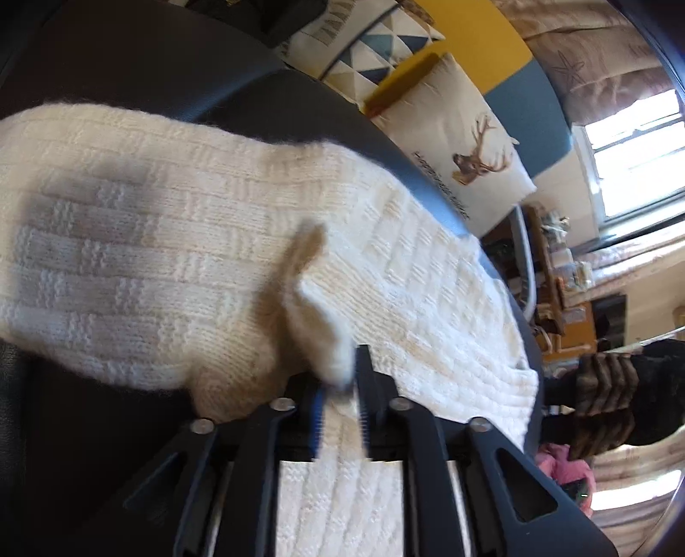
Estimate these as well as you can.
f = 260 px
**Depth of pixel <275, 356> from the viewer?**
11.1 cm

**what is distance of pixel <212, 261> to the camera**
10.5 cm

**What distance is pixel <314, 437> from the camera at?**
7.1 cm

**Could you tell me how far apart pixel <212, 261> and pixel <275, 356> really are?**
5.0 cm

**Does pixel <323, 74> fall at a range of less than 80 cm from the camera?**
Yep

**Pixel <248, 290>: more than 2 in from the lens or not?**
Yep

